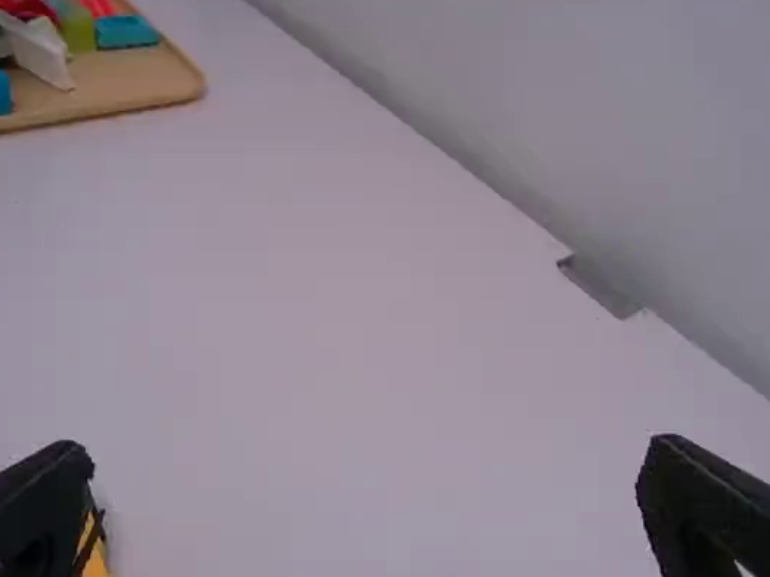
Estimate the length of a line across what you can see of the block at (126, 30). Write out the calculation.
Actual size ≈ 5.6 cm
Edges: (96, 33), (153, 29)
Size in the image = √((153 − 96)² + (33 − 29)²) = 57 px
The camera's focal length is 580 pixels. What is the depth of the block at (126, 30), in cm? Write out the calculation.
Distance = focal length × actual size / size in the image = 580 × 5.6 / 57 = 57.0 cm
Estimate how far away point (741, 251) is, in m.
0.38
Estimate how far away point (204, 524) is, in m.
0.26
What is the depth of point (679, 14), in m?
0.37
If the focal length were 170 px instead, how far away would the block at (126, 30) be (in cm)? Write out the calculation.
Distance = focal length × actual size / size in the image = 170 × 5.6 / 57 = 16.7 cm
